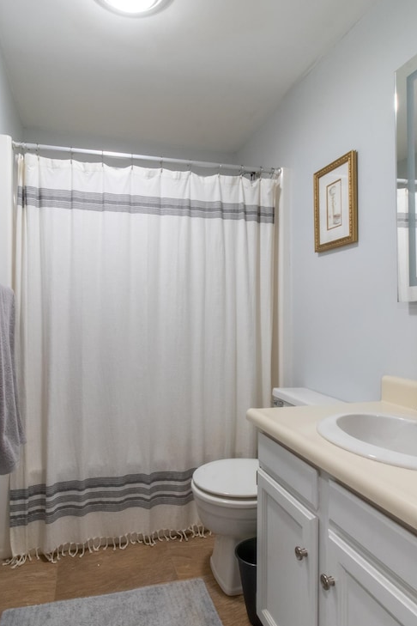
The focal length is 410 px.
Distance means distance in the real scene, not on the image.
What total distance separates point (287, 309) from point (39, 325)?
131 centimetres

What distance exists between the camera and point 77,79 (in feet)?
7.12

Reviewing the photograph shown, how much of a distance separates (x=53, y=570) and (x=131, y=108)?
8.20 feet

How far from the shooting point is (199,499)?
68.7 inches

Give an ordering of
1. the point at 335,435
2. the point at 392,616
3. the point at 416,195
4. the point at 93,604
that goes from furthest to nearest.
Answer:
the point at 93,604, the point at 416,195, the point at 335,435, the point at 392,616

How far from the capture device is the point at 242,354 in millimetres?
2279

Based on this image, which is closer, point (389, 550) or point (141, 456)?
point (389, 550)

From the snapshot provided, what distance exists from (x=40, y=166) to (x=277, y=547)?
6.43ft

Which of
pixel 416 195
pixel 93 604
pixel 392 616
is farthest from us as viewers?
pixel 93 604

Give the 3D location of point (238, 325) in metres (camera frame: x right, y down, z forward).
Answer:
(0.17, 0.07, 2.28)

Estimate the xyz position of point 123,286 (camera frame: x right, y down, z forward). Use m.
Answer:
(-0.44, -0.14, 2.14)

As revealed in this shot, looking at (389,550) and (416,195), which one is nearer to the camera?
(389,550)

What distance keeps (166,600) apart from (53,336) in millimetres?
1280

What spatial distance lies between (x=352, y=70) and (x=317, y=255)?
0.79 metres

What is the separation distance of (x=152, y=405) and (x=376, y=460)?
145cm

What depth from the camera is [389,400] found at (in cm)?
146

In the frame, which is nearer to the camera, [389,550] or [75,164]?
[389,550]

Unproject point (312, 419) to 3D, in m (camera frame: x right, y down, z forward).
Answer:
(0.33, 0.34, 1.28)

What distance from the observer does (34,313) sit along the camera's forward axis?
6.61 feet

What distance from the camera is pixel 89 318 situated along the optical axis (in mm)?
2089

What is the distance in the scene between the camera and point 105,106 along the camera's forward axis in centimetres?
245

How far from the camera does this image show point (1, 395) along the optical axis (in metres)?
1.51

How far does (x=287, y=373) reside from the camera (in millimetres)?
2291
